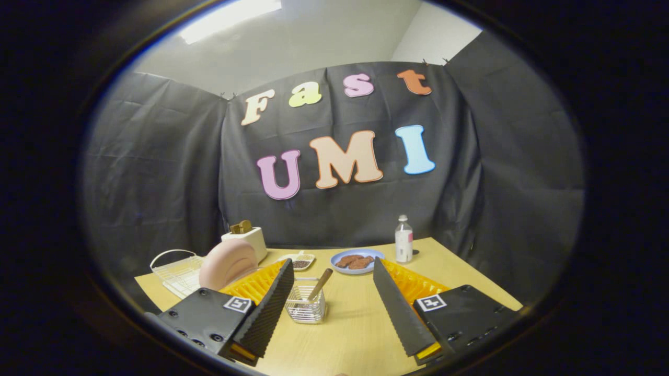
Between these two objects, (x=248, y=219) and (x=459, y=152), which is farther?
(x=248, y=219)

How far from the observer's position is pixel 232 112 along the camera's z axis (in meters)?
1.043

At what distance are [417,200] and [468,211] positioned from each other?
29.3 centimetres

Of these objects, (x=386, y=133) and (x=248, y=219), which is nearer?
(x=386, y=133)

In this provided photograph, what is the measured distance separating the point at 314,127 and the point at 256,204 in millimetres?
665

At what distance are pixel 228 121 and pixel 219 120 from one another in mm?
90

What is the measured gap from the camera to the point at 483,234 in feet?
2.147

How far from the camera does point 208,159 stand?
941 mm

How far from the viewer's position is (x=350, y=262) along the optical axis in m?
0.592

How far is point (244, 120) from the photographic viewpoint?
3.458ft

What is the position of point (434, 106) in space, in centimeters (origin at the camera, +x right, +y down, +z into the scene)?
(57.3, -61.5, 78.6)

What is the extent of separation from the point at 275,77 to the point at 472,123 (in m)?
1.504

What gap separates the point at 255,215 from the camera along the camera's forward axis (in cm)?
101.7

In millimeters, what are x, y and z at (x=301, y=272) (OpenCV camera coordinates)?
(-139, 331, 560)

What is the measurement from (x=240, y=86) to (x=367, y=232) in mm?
1767

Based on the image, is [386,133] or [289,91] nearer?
[386,133]

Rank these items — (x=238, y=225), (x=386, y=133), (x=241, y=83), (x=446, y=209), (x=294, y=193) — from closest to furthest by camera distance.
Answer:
(x=238, y=225) < (x=446, y=209) < (x=386, y=133) < (x=294, y=193) < (x=241, y=83)

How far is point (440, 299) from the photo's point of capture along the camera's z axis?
2.44 inches

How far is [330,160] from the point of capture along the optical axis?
931 millimetres

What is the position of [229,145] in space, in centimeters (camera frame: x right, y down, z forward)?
(-81.7, -41.7, 103.7)

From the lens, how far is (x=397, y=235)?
545 mm

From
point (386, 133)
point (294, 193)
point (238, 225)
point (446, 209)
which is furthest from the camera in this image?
point (294, 193)

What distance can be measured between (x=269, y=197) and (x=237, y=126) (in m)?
0.718
